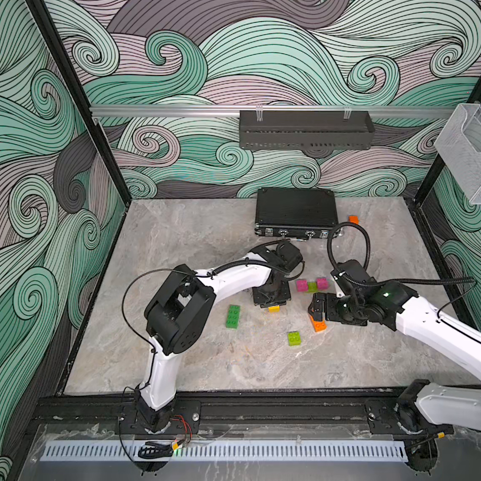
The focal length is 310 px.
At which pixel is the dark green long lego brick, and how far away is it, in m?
(234, 314), 0.910 m
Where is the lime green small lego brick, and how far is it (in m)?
(294, 338), 0.863 m
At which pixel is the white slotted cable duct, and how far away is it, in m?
(303, 450), 0.711 m
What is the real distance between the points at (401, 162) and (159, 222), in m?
0.944
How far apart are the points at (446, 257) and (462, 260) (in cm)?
8.4
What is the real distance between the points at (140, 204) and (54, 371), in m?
0.626
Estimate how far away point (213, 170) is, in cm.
118.3
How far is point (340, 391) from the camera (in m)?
0.818
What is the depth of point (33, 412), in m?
0.757
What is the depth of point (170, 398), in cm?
64.4
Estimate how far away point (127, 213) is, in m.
1.204
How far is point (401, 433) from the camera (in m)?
0.728
